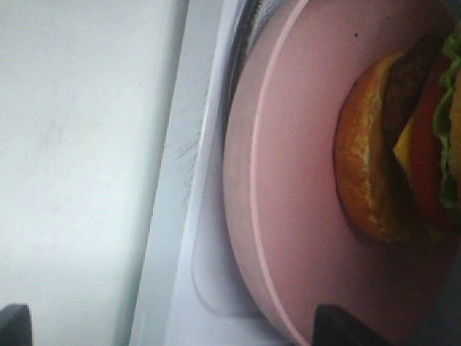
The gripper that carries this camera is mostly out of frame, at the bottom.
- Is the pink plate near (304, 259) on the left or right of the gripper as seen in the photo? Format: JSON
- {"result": "right"}
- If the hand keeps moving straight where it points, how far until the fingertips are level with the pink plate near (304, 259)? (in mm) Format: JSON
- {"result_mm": 134}
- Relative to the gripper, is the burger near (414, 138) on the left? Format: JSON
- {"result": false}
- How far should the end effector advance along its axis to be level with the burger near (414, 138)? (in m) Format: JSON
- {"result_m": 0.123}
